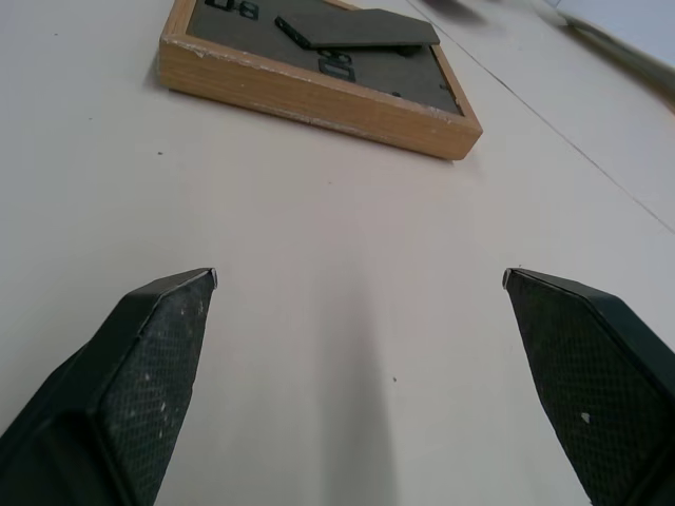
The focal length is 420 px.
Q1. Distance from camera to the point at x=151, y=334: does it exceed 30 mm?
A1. Yes

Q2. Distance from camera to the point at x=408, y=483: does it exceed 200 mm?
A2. No

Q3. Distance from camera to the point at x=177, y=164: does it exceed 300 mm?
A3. No

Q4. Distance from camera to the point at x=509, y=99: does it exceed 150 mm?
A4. Yes

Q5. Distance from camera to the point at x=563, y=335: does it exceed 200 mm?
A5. No

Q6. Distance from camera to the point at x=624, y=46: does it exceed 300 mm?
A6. Yes

